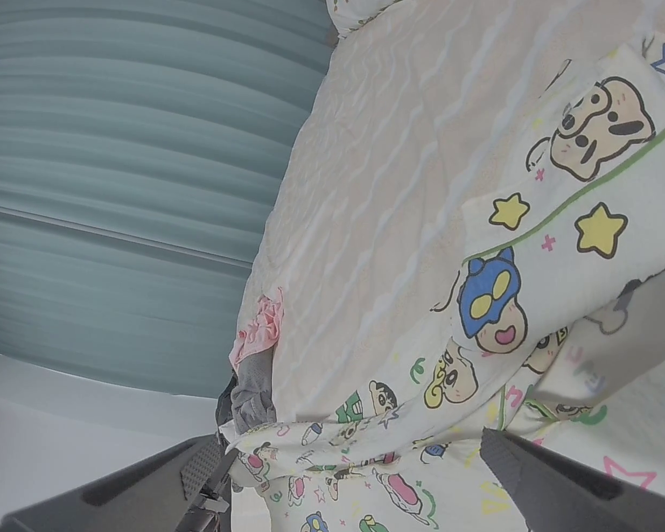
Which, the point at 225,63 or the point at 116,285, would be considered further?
the point at 116,285

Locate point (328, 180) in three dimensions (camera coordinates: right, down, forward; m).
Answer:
(-0.008, -0.176, 0.567)

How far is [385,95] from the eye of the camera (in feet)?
1.341

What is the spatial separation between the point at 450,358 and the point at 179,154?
5.294 ft

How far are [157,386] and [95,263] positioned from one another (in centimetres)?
133.2

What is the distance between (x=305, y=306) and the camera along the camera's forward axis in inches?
20.02

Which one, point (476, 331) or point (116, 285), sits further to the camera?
point (116, 285)

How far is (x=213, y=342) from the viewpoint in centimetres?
204.7

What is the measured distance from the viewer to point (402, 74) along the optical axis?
1.207ft

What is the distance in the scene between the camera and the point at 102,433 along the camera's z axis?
170.7 centimetres

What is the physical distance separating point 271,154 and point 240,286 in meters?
0.875

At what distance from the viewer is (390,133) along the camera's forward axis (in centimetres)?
36.2

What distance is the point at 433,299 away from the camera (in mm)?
218

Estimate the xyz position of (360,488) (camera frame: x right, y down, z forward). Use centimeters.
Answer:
(2.4, 19.6, 19.9)

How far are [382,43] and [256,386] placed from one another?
2.632 ft

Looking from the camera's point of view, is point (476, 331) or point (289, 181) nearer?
point (476, 331)

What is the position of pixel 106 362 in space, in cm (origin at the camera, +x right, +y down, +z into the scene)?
(-197.7, 77.5, 193.6)

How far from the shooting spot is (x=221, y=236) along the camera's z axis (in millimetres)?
1631

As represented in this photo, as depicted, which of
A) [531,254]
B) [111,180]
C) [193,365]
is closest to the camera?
[531,254]

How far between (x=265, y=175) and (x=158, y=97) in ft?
2.286

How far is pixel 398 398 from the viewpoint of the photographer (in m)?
0.209

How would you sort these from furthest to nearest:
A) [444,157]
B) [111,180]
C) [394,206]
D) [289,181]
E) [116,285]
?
[116,285] → [111,180] → [289,181] → [394,206] → [444,157]

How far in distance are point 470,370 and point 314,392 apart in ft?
0.995
